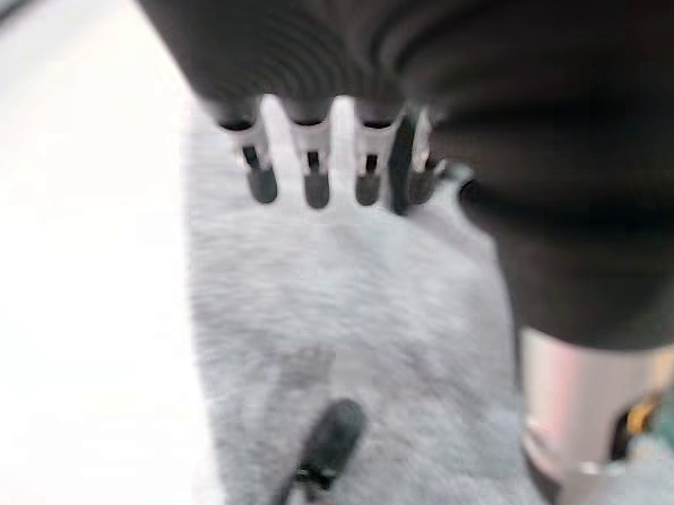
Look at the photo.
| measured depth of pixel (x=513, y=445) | 52cm |
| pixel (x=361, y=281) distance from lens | 61cm |
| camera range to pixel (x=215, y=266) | 63cm |
